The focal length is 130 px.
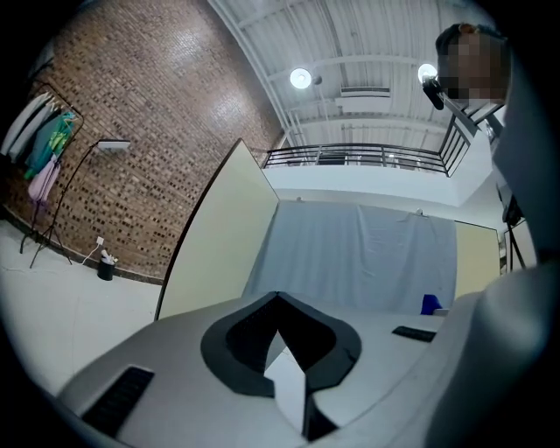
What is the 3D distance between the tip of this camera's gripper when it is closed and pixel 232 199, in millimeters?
932

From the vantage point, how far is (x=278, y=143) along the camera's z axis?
3872 millimetres

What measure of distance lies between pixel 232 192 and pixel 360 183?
1.857m

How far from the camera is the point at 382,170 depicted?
5.737ft

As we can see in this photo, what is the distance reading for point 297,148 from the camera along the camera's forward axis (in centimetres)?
311.0

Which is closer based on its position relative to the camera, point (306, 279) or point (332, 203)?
point (306, 279)

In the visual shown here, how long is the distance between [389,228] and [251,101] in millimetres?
3941

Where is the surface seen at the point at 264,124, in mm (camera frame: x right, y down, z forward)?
(-451, -2767, 3239)

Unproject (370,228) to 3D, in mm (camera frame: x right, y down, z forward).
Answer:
(782, 61, 1017)

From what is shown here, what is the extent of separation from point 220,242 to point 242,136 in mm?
2845

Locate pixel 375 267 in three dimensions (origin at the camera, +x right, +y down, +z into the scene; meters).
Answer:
(0.746, 0.358, 0.873)

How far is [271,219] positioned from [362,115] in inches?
174.22

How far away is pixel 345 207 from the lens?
1.194m

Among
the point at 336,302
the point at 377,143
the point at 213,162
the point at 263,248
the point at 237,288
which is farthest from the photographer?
the point at 377,143

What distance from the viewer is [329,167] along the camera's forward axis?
2.224m

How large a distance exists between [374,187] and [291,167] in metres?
1.635

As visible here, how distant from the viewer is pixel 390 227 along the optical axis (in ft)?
3.093

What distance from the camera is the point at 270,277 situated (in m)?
1.212

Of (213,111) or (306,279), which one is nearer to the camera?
(306,279)

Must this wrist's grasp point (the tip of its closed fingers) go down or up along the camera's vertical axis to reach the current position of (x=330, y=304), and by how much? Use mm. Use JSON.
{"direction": "down", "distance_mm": 597}

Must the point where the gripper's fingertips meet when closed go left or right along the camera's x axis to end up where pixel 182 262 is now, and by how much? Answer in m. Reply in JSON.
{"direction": "left", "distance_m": 0.583}

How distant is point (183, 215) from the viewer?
1935 mm

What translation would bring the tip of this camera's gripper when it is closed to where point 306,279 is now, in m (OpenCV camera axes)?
(0.215, 0.441, 0.952)

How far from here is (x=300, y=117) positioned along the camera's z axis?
3.720 m

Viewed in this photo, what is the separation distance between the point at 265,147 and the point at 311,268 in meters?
3.526

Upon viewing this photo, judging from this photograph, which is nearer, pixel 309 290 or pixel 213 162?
pixel 309 290

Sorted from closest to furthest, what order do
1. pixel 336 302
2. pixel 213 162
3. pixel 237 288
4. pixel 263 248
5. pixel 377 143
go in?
pixel 336 302 < pixel 237 288 < pixel 263 248 < pixel 213 162 < pixel 377 143
